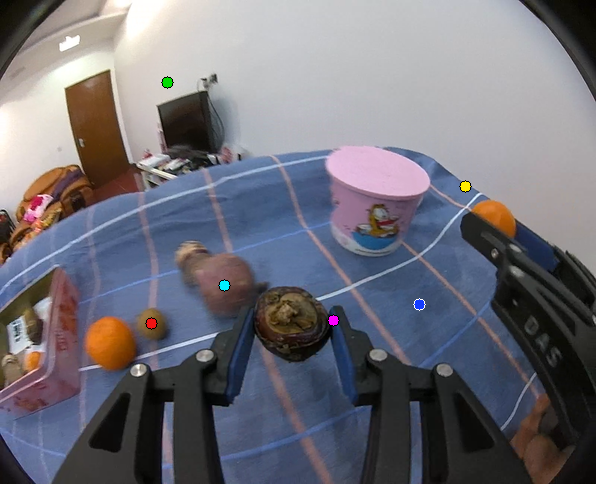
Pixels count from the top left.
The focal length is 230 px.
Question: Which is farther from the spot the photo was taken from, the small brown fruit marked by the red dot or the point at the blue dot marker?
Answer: The point at the blue dot marker.

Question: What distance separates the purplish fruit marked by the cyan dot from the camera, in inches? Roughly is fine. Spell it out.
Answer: Six inches.

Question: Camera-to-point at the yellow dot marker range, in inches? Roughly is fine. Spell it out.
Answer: Nine inches.

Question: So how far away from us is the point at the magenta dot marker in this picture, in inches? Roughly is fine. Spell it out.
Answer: Four inches.

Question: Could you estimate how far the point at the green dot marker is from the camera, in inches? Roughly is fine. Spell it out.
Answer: Fifty-five inches.

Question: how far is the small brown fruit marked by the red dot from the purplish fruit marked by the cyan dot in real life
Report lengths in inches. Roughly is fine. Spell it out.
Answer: Three inches.

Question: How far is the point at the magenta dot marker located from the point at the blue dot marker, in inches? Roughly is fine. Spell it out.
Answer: Five inches.

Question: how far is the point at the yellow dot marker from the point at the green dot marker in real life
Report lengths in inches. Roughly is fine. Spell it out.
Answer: Ninety-two inches.

